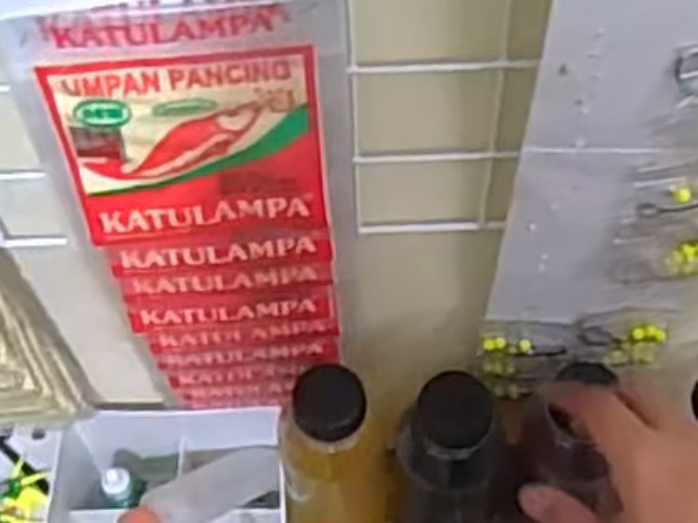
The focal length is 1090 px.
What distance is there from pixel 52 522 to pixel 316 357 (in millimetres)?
202

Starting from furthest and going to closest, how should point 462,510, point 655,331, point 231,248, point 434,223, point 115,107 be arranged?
1. point 462,510
2. point 655,331
3. point 434,223
4. point 231,248
5. point 115,107

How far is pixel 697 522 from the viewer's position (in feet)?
1.461

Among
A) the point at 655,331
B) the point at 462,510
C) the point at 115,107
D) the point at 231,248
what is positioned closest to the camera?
the point at 115,107

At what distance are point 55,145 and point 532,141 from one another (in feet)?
0.620

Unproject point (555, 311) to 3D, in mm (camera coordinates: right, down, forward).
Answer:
(110, 26, 584)

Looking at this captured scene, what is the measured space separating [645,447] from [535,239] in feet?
0.347

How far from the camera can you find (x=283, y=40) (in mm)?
380

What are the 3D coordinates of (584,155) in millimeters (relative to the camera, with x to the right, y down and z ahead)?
(97, -44, 452)

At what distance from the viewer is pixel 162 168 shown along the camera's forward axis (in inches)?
16.68

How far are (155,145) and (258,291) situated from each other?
0.121 meters

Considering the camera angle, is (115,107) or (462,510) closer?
(115,107)

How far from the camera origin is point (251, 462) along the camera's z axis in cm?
68.4

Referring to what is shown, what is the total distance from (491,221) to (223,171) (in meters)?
0.146

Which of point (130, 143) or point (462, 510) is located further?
point (462, 510)

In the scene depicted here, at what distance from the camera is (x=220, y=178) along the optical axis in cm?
43.3

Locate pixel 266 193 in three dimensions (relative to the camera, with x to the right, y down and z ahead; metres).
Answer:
(-0.033, -0.028, 0.440)

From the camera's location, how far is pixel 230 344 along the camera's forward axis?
1.865ft

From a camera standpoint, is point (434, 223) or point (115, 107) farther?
point (434, 223)

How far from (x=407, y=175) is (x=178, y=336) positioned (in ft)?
0.480

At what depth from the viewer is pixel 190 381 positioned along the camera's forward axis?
62.5 cm

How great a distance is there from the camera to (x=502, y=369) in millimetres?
635

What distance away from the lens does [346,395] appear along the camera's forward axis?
598mm
